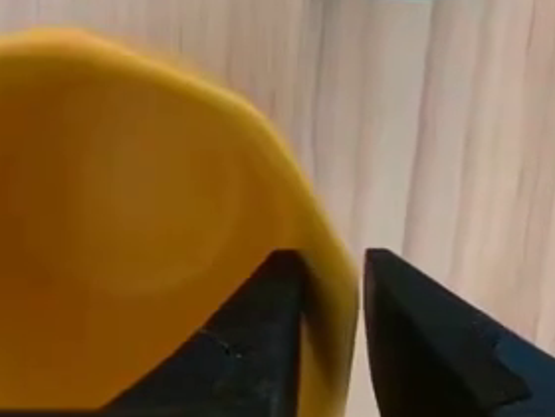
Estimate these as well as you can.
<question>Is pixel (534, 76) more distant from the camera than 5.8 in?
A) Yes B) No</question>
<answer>A) Yes</answer>
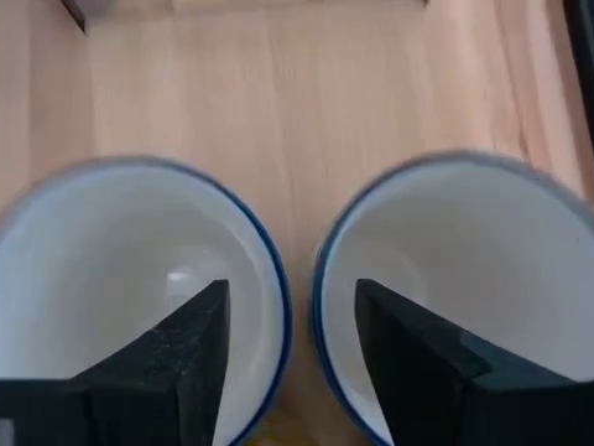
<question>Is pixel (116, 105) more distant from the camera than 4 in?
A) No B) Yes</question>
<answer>B) Yes</answer>
